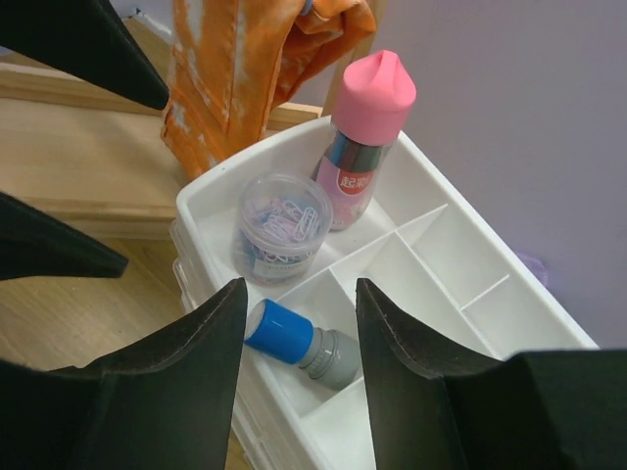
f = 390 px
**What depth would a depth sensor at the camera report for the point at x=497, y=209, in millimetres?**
543 millimetres

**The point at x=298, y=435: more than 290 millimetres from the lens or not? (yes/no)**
No

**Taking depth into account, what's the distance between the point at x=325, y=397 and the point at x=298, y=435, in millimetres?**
29 millimetres

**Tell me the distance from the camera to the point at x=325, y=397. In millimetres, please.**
220 millimetres

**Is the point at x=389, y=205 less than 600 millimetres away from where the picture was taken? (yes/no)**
Yes

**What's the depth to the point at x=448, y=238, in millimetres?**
278 millimetres

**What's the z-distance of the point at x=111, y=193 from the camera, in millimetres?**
500 millimetres

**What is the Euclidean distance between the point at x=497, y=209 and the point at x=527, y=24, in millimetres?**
235 millimetres

